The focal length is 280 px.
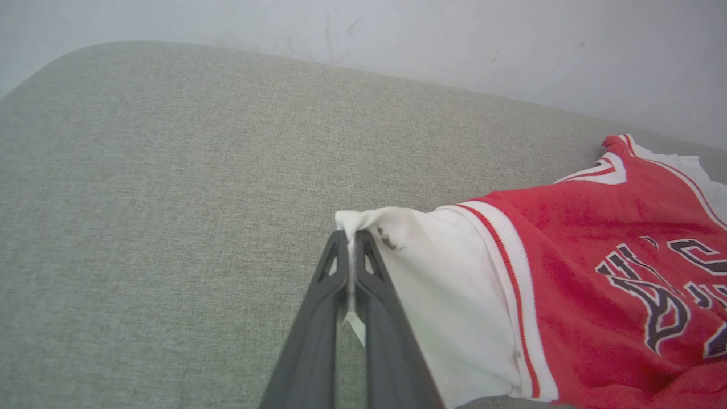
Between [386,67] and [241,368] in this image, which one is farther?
[386,67]

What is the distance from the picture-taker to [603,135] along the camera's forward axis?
1.034 ft

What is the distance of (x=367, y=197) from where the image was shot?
18.7 centimetres

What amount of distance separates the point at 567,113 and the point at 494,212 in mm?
296

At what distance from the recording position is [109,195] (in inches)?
6.44

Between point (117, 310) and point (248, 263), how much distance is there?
6.2cm

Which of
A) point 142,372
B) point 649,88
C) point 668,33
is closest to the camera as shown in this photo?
point 142,372

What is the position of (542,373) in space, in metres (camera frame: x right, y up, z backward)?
(0.084, -0.080, -0.132)

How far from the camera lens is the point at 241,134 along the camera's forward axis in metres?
0.209

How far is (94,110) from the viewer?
0.684 ft

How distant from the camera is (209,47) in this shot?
299 mm

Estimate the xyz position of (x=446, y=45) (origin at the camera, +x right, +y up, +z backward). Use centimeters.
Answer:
(12.9, 24.6, -42.6)

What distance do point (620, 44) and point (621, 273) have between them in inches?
17.76

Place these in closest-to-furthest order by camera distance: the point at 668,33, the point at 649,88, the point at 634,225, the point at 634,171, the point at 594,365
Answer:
the point at 594,365, the point at 634,225, the point at 634,171, the point at 668,33, the point at 649,88

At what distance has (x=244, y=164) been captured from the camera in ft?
0.625

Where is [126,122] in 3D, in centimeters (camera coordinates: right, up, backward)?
(-17.8, 6.2, -20.3)

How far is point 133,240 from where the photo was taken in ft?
0.488

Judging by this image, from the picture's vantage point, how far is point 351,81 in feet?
0.973

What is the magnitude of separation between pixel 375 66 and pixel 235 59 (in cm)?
24.1

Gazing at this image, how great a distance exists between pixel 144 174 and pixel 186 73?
134 millimetres

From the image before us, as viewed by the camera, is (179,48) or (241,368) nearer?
(241,368)

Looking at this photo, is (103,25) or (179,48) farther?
(103,25)

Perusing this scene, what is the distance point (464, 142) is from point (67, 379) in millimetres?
282
